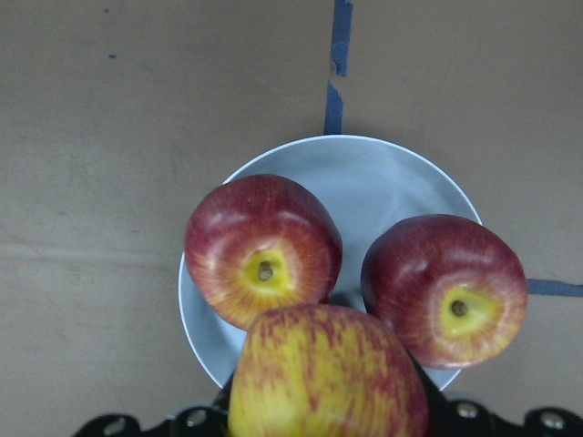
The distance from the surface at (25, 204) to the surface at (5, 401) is 13.8 cm.
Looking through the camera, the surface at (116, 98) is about 24.1 cm away.
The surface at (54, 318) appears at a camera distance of 27.0 cm.
